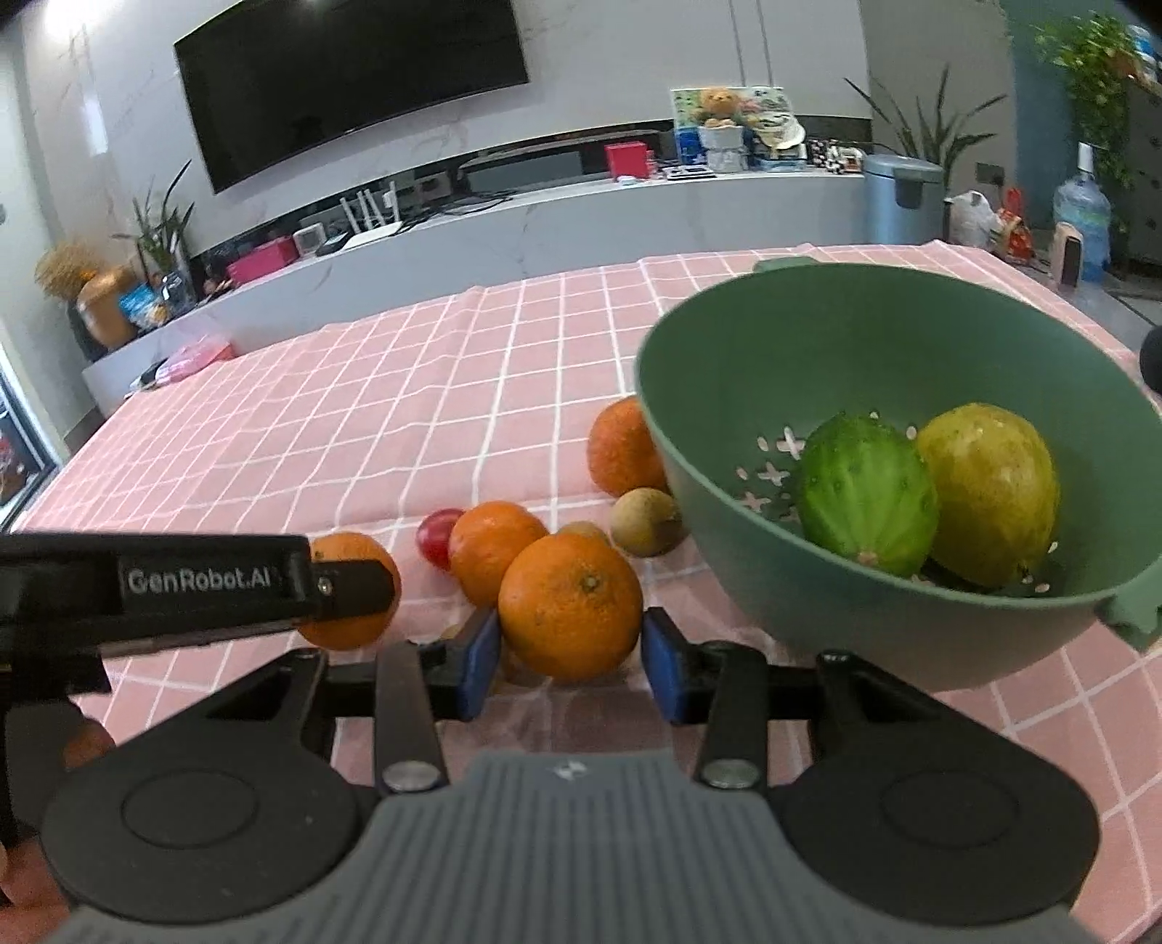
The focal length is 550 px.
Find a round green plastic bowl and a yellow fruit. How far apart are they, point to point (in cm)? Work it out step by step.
Round green plastic bowl: pixel (792, 346), depth ≈ 23.0 cm
Yellow fruit: pixel (647, 526), depth ≈ 20.2 cm
Gap across the image ≈ 10.8 cm
Depth gap = 23.0 - 20.2 = 2.8 cm
Total distance = √(gap across the image² + depth gap²) = √(10.8² + 2.8²) = 11.2 cm
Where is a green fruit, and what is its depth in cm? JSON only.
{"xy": [994, 473], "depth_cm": 13.7}
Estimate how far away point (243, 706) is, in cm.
7.1
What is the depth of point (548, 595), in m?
0.135
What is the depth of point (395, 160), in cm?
158.6
